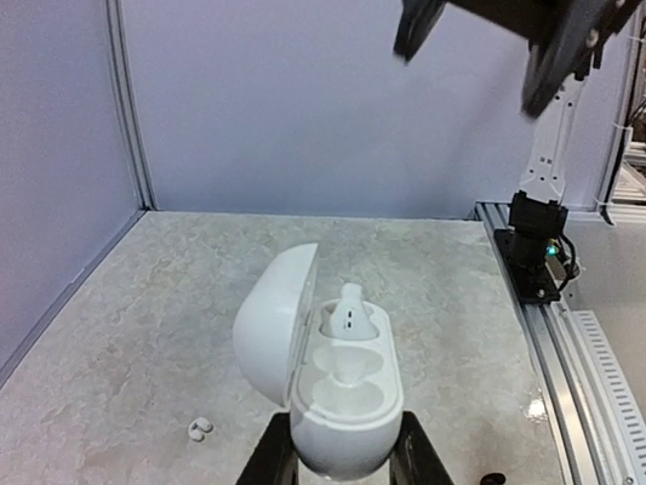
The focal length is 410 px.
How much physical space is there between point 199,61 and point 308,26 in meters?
0.226

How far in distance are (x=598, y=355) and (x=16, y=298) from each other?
84.4 centimetres

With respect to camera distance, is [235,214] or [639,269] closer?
[639,269]

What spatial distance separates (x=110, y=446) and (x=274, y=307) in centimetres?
43.3

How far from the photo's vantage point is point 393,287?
2.004 ft

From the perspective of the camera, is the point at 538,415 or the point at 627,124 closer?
the point at 538,415

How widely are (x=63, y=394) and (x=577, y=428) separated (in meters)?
0.622

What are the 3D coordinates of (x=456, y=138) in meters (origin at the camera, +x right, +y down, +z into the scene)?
(0.255, -0.198, 0.745)

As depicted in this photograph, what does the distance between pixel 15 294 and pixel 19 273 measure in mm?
33

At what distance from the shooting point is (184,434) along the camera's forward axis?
40.8 cm

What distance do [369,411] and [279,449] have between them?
0.021 m

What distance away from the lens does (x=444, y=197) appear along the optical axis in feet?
2.676

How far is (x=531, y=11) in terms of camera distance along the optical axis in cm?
13.4

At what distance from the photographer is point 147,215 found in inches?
32.94

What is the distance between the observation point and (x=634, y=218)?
73.4 centimetres

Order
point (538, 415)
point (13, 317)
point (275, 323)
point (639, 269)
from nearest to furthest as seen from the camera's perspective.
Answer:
point (275, 323)
point (538, 415)
point (13, 317)
point (639, 269)

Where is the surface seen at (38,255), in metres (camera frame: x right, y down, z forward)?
(-0.467, 0.027, 0.567)

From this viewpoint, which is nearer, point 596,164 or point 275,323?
point 275,323

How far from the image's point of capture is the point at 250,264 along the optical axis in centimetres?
67.6

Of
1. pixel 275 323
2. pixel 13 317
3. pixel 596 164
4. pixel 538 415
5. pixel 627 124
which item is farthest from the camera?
pixel 596 164

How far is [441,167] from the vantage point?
2.567 feet

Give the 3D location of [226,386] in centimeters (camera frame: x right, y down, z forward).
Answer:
(-11.7, 17.3, 46.8)

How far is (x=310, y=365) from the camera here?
0.089m
